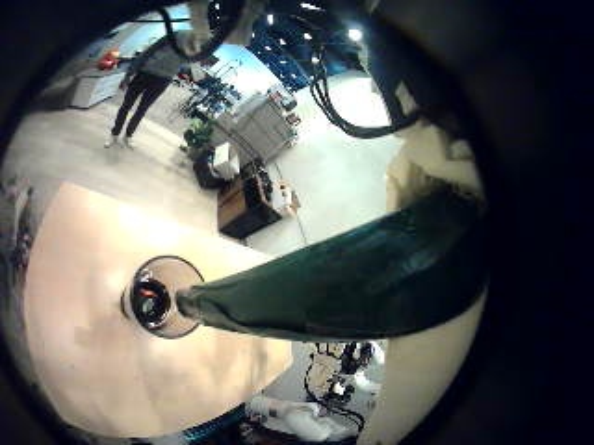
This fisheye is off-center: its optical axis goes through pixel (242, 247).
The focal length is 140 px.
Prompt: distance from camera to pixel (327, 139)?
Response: It's about 1.38 metres away.

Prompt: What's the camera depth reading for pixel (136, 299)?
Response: Somewhere near 0.26 metres.

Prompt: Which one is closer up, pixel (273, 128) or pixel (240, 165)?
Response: Pixel (273, 128), it seems.

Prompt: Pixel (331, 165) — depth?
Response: 1.31 metres or so.

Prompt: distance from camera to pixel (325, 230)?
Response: 1.25 metres.

